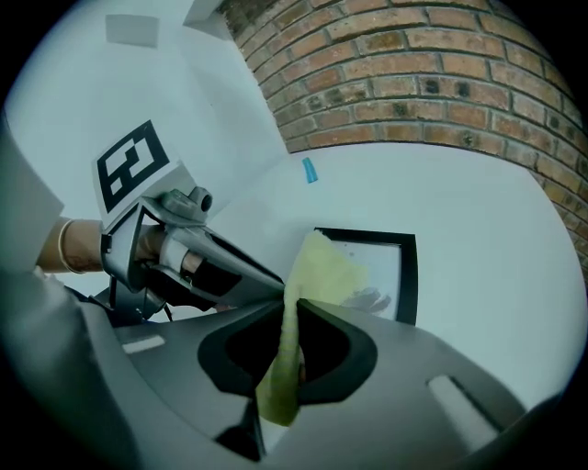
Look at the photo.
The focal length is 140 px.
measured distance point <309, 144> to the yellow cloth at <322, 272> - 48.9 cm
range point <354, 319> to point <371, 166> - 28.8 cm
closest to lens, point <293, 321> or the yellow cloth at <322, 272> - point <293, 321>
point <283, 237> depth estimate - 20.2 cm
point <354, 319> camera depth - 6.6 cm
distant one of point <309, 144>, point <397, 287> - point <309, 144>
